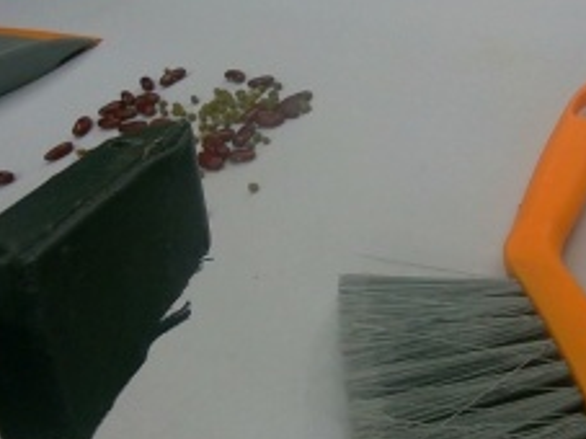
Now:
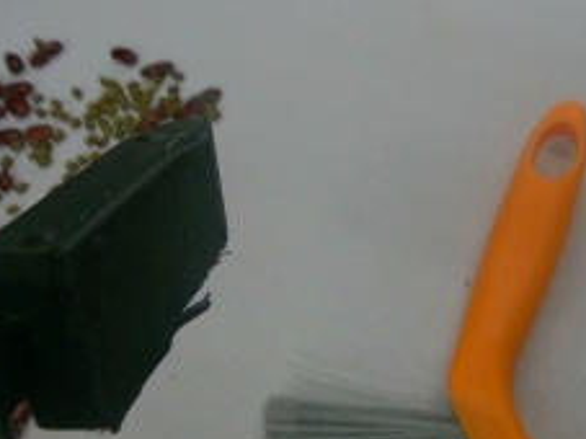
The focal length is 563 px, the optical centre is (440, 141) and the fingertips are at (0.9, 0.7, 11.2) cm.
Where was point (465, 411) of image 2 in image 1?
[521, 262]
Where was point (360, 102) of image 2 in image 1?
[425, 95]
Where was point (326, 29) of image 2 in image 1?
[399, 53]
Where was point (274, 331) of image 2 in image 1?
[346, 240]
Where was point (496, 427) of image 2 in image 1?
[550, 272]
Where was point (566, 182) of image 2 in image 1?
out of view
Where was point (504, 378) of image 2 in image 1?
[556, 244]
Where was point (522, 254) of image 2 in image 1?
[567, 163]
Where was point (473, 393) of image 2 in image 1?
[528, 251]
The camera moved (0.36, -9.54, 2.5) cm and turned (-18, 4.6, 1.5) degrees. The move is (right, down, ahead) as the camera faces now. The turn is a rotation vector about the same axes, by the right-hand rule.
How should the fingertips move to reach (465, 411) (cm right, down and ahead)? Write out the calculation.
In image 1: (521, 262)
Lens distortion: small
Without the rotation = (521, 262) rotated by (18, -4.6, -1.5) degrees = (475, 81)
Shift in y = 81 - 411 = -330 px
Pixels from centre = 81 - 141 = -60 px
Depth = (focal length × move down - pixels from centre × move ahead) / shift = (563 × (-9.54) - (-60) × 2.5) / (-330) = (-5371.02 - (-150)) / (-330) = -5221.02 / (-330) = 15.8 cm
Right of the camera = (x - centre x) × depth / focal length = (465 - 440) × 15.8 / 563 = 0.7 cm
Down from the camera = (y - centre y) × depth / focal length = (411 - 141) × 15.8 / 563 = 7.6 cm
Offset = (right, down, depth) - fingertips = (0.7, 7.6, 15.8) - (0.9, 0.7, 11.2) = (-0.2, 6.9, 4.6) cm
Would the fingertips close on that exact spot? no
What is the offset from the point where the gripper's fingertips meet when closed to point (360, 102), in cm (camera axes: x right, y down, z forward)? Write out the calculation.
In image 1: (425, 95)
Lens distortion: small
Without the rotation = (425, 95) rotated by (18, -4.6, -1.5) degrees = (372, -94)
Shift in y = -94 - 102 = -196 px
Pixels from centre = -94 - 141 = -235 px
Depth = (focal length × move down - pixels from centre × move ahead) / shift = (563 × (-9.54) - (-235) × 2.5) / (-196) = (-5371.02 - (-587.5)) / (-196) = -4783.52 / (-196) = 24.4 cm
Right of the camera = (x - centre x) × depth / focal length = (360 - 440) × 24.4 / 563 = -3.5 cm
Down from the camera = (y - centre y) × depth / focal length = (102 - 141) × 24.4 / 563 = -1.7 cm
Offset = (right, down, depth) - fingertips = (-3.5, -1.7, 24.4) - (0.9, 0.7, 11.2) = (-4.4, -2.4, 13.2) cm
Would the fingertips close on that exact spot? no
